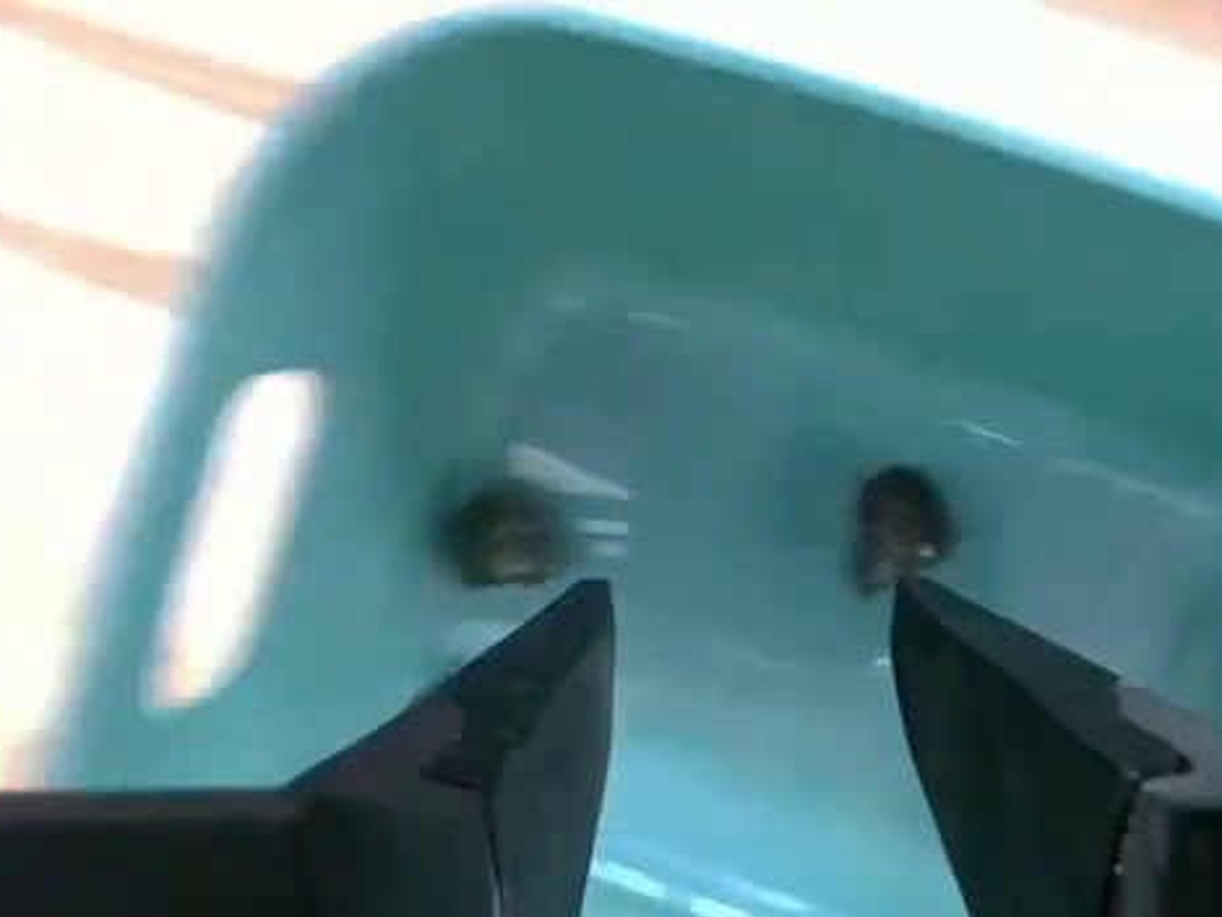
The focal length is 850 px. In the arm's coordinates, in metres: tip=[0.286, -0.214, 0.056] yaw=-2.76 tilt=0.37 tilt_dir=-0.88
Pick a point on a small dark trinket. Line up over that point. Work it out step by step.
Small dark trinket: pixel (905, 522)
Going straight down, the gripper lands at: (772, 561)
Error right in the picture ≈ 0.025 m
Error up in the picture ≈ 0.008 m
Picture right, in the arm's axes = (cos(yaw), sin(yaw)) = (cos(-2.76), sin(-2.76)) = (-0.928, -0.372)
Picture up, in the arm's axes = (-sin(yaw), cos(yaw)) = (0.372, -0.928)
Move = error right × picture right + error up × picture up = 0.025 × (-0.928, -0.372) + 0.008 × (0.372, -0.928) = (-0.020, -0.017) m
New position = tip + move = (0.286, -0.214) + (-0.020, -0.017) = (0.266, -0.231) m
Distance to move = √((-0.020)² + (-0.017)²) = 0.026 m
Lined up to begin with (within 0.02 m)? 0.026 ≥ 0.02, so no
